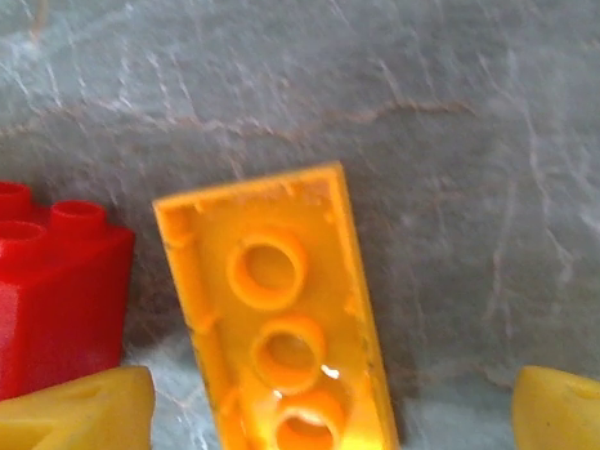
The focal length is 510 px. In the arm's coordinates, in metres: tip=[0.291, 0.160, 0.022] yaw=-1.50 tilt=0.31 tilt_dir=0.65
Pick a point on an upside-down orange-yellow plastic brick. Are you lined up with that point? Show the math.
Upside-down orange-yellow plastic brick: at (283, 347)
Spot straight below the gripper: (335, 390)
Offset right in the picture ≈ -0.009 m
Offset up in the picture ≈ 0.009 m
Picture right, in the arm's axes = (cos(yaw), sin(yaw)) = (cos(-1.50), sin(-1.50)) = (0.071, -0.997)
Picture up, in the arm's axes = (-sin(yaw), cos(yaw)) = (0.997, 0.071)
Move = offset right × picture right + offset up × picture up = -0.009 × (0.071, -0.997) + 0.009 × (0.997, 0.071) = (0.008, 0.010) m
Target = tip + move = (0.291, 0.160) + (0.008, 0.010) = (0.299, 0.170) m
Length of the move = √(0.008² + 0.010²) = 0.013 m
Lined up (within 0.02 m)? 0.013 < 0.02, so yes
